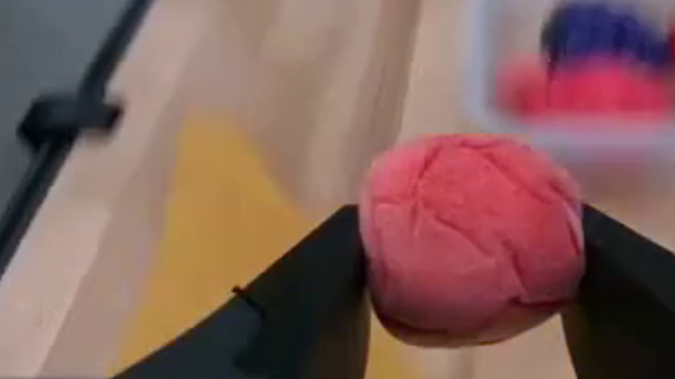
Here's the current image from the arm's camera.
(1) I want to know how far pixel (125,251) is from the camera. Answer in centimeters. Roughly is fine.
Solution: roughly 36 centimetres
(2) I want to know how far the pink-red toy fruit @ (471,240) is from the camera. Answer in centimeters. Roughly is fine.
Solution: roughly 9 centimetres
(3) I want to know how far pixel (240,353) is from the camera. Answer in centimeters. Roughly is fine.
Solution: roughly 6 centimetres
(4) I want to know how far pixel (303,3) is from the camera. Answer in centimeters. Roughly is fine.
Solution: roughly 45 centimetres
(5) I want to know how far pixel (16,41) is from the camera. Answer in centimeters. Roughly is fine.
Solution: roughly 183 centimetres
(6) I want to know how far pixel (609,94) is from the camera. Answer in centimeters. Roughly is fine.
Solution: roughly 30 centimetres
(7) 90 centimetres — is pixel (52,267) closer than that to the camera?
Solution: yes
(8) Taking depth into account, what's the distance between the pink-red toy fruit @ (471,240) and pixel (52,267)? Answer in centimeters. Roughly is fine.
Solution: roughly 32 centimetres
